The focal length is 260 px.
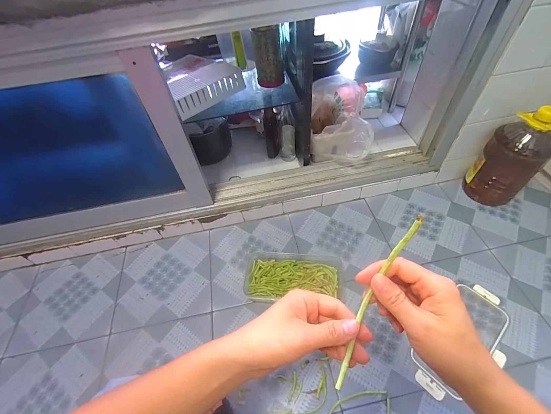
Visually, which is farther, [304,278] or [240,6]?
[304,278]

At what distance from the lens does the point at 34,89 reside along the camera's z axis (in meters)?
0.579

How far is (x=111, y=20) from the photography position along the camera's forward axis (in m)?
0.481

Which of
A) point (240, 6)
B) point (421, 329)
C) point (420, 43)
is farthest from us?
point (420, 43)

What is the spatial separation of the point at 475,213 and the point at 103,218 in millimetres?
1237

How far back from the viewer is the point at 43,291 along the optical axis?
0.846 metres

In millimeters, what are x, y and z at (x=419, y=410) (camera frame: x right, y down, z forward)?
(338, 477, 592)

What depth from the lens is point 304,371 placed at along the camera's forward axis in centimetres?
65.5

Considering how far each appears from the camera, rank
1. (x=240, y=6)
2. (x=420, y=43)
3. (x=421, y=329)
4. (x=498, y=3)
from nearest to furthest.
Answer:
(x=421, y=329), (x=240, y=6), (x=498, y=3), (x=420, y=43)

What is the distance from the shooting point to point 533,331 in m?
0.659

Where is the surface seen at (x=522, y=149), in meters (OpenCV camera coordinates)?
(0.741, -0.172, 0.759)

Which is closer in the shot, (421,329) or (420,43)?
(421,329)

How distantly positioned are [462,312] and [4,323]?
117.1 cm

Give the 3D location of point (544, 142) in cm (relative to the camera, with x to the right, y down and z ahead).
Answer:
(76.7, -18.2, 72.2)

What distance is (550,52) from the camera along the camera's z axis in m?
0.678

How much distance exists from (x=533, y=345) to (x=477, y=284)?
0.175 m

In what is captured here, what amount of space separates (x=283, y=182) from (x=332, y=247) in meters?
0.284

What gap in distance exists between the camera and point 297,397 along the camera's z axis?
62.5cm

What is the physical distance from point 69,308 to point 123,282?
16.5cm

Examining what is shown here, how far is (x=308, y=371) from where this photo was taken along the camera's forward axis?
0.654 metres

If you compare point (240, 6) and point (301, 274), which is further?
point (301, 274)

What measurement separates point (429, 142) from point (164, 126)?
85.1cm

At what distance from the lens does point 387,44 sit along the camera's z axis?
1009 millimetres
